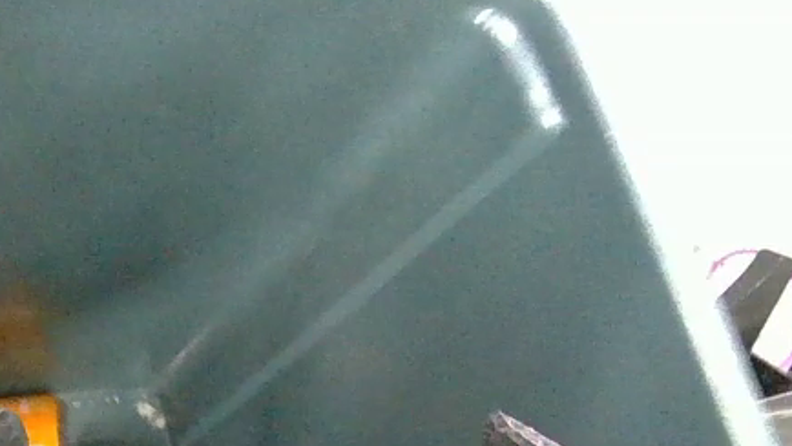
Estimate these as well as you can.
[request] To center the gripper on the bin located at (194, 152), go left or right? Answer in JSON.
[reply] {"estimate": "left"}
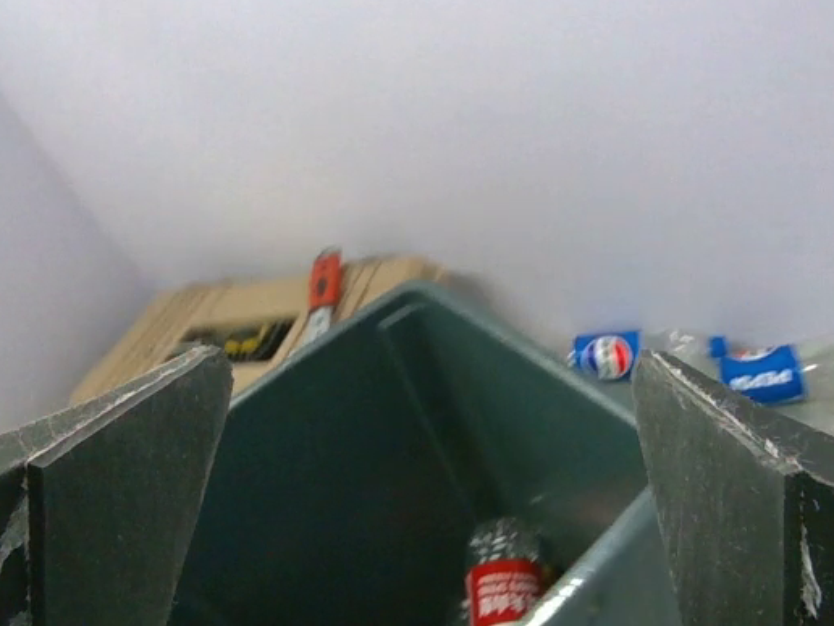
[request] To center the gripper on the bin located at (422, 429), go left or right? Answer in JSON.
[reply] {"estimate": "left"}
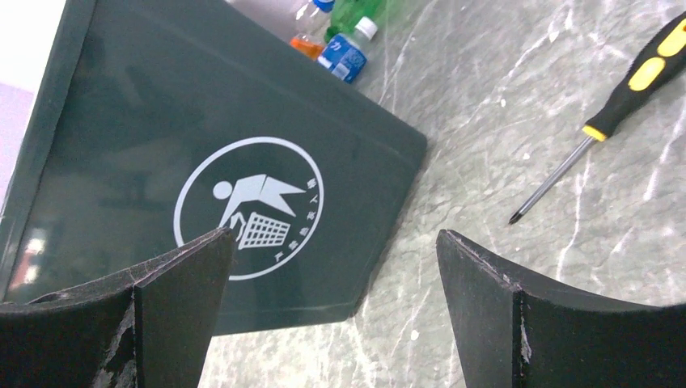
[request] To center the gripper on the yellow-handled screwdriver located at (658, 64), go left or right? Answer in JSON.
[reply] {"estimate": "right"}
